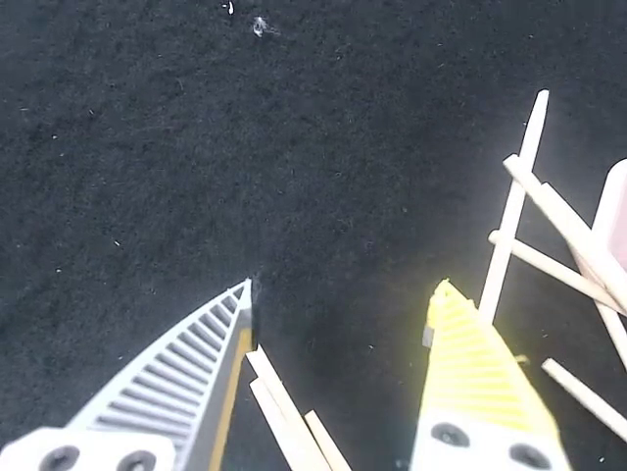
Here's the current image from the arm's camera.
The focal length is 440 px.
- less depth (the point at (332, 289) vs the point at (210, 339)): The point at (210, 339).
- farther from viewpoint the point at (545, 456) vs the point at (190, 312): The point at (190, 312).
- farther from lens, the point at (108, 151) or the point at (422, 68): The point at (422, 68).
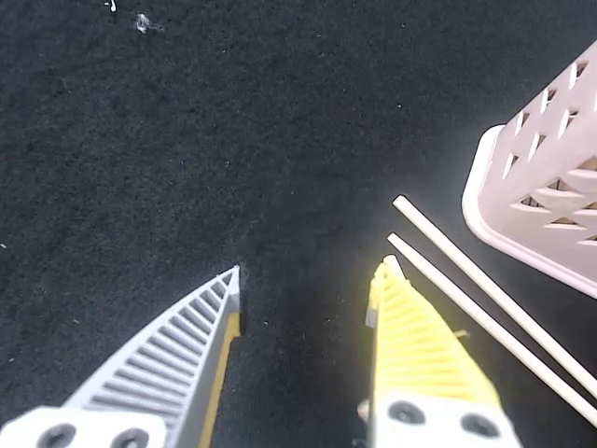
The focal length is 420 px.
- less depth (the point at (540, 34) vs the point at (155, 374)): The point at (155, 374).
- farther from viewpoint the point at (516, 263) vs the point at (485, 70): The point at (485, 70).
